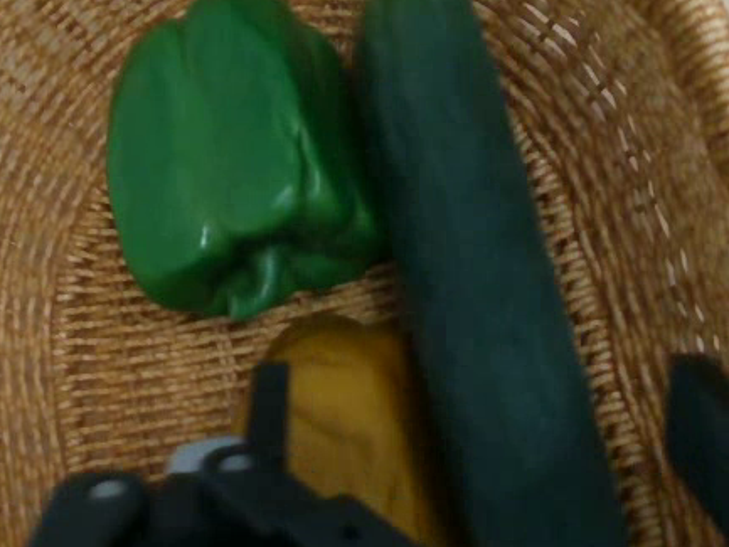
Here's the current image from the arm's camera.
If a person described the long dark green cucumber as being to the left of the green bell pepper at x=231, y=191 here, did they make an error? -> Yes
If you kept only the pixel columns with index below width / 2, would the long dark green cucumber still be visible? -> No
